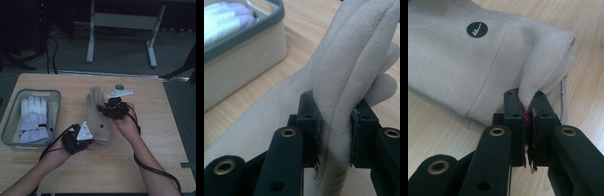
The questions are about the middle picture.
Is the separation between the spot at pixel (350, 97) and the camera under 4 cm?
No.

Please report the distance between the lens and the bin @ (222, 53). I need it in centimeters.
21.9 cm.

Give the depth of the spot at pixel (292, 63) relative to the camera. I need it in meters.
0.306 m.

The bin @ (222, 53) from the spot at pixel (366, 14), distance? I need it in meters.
0.193 m.

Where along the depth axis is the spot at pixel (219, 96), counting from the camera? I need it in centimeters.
26.4 cm.

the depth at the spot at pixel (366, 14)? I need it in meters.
0.072 m.

